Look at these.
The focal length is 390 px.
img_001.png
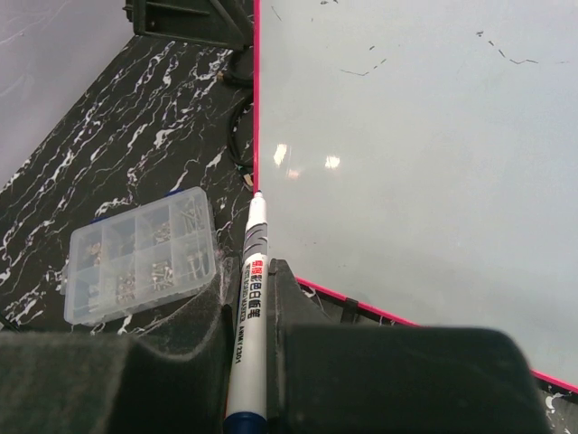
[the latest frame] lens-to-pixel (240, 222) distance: 52.2 cm
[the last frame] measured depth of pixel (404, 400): 3.0 cm
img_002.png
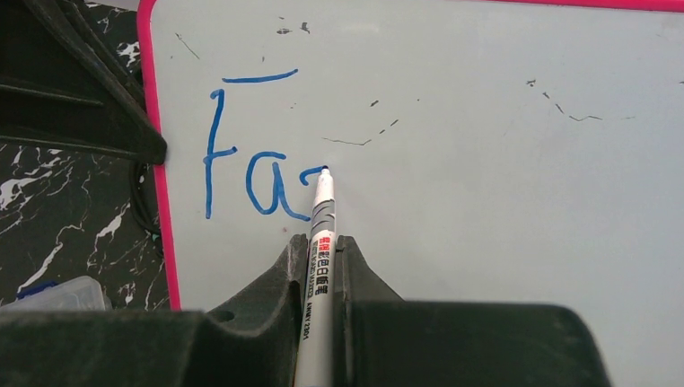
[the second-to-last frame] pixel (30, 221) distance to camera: 63.3 cm
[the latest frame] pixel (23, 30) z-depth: 15.5 cm
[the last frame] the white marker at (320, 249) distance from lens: 12.5 cm
